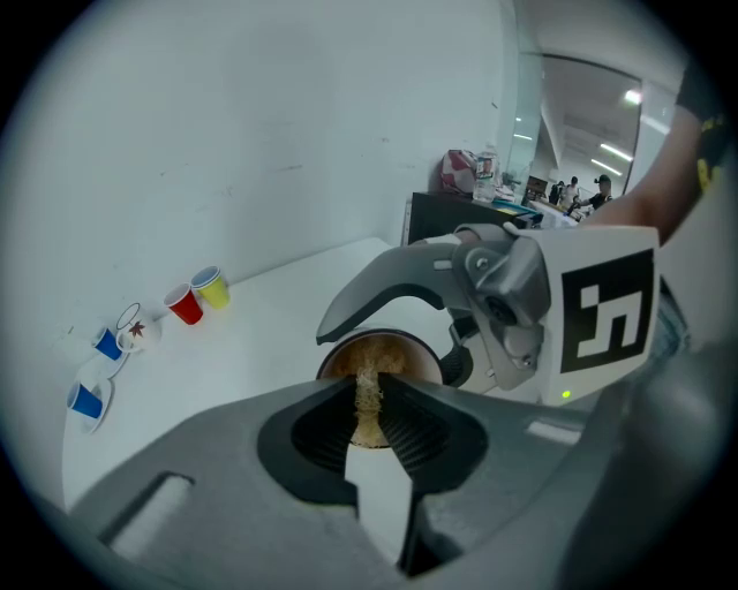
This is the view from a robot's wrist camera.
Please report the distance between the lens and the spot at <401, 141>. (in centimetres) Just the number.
45.1
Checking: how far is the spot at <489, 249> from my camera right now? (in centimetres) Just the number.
7.7
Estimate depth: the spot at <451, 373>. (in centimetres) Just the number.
11.5
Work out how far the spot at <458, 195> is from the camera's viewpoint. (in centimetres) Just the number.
55.5
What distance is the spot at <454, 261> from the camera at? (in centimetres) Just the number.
8.8
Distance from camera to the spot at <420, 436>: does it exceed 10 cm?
No.
